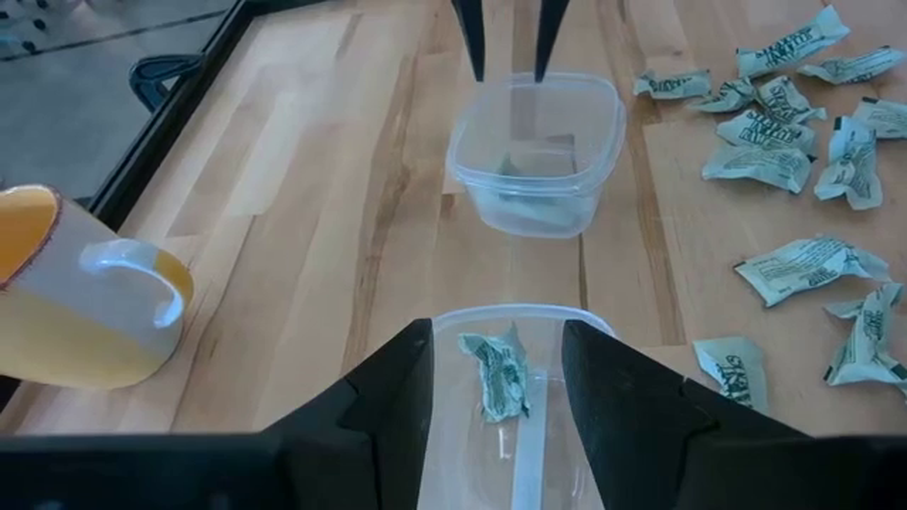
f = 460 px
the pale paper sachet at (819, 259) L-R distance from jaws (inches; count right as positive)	6.2
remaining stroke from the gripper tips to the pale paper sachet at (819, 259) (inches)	4.0
